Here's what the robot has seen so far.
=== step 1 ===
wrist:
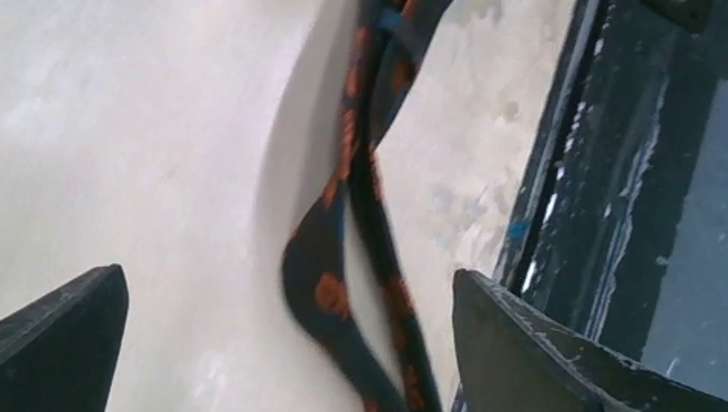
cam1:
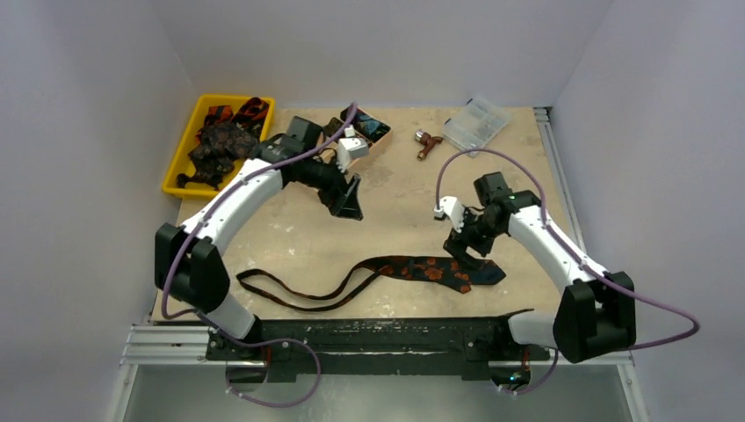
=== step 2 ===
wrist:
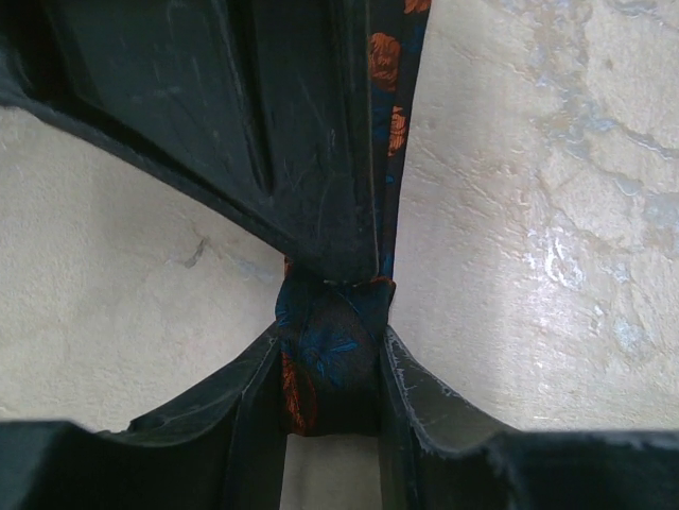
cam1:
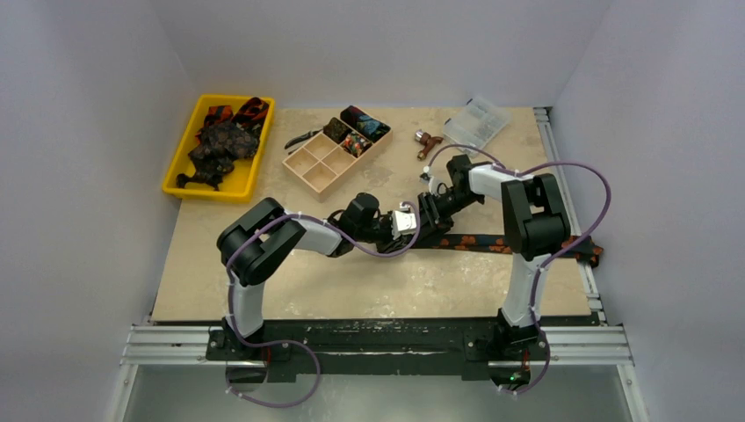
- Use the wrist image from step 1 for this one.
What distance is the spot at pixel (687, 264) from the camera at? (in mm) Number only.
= 484
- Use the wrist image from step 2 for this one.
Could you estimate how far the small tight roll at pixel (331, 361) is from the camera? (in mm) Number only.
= 120
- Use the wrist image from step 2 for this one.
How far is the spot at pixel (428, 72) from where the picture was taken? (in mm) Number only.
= 178
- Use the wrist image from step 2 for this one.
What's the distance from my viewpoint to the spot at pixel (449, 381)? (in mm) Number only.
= 149
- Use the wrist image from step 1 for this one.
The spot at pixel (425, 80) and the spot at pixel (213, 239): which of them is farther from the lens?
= spot at pixel (425, 80)
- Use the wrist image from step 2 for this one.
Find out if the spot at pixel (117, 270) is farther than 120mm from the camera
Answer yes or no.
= yes
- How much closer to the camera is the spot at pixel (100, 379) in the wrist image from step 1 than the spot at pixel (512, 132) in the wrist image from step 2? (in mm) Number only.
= 40
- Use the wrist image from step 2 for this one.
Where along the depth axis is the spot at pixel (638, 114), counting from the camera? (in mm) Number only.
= 167
